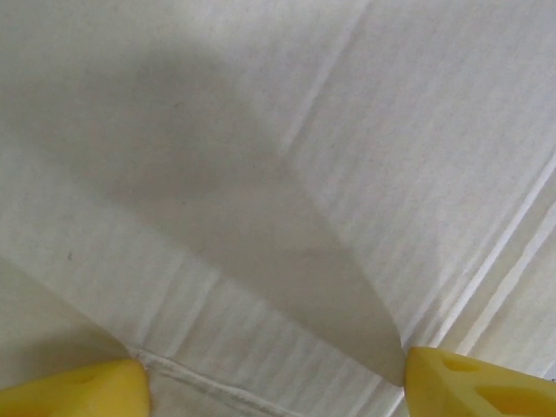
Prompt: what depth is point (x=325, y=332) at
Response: roughly 9.2 cm

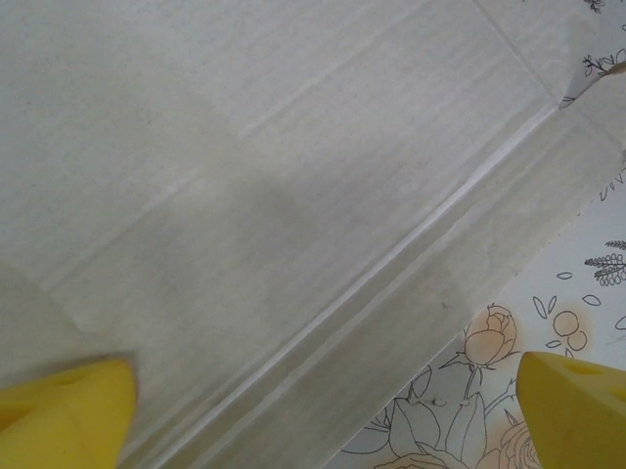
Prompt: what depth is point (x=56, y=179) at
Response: roughly 9.9 cm

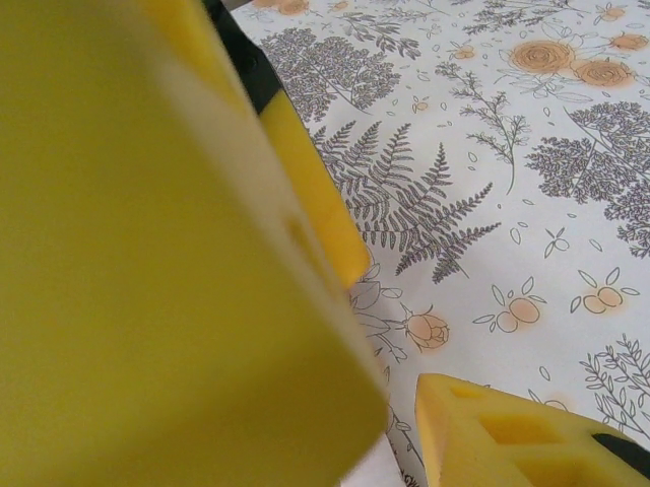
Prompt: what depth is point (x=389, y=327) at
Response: roughly 18.7 cm

